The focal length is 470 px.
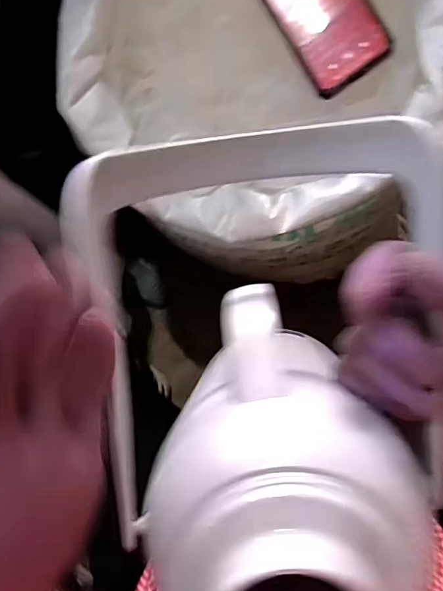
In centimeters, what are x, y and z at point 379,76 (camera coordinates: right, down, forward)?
(15.7, -21.2, 50.0)

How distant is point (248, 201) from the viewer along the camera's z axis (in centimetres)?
48.6

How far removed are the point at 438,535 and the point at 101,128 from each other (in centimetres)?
50.0

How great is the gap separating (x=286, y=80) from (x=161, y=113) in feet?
0.441

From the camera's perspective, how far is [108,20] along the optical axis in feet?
1.626

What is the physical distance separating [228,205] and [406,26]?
0.771 feet

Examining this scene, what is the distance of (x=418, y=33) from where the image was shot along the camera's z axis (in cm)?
47.8

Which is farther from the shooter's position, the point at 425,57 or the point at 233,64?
the point at 233,64

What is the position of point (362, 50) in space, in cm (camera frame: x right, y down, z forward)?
(13.5, -22.9, 48.7)

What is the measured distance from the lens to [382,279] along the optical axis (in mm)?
209

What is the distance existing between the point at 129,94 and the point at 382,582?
1.698 feet

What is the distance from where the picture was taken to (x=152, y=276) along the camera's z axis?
93.5cm

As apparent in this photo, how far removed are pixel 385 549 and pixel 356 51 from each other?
468mm

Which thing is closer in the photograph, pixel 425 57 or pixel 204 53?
pixel 425 57

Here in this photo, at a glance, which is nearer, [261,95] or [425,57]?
[425,57]

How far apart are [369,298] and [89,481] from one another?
14.8 centimetres

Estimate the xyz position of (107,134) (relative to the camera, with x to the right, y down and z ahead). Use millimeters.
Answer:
(-115, -156, 502)

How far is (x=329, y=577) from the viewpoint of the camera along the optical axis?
0.490 feet

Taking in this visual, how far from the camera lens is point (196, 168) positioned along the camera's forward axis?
0.272 m

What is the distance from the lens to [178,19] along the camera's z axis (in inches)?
21.19

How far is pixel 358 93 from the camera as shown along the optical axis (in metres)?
0.504
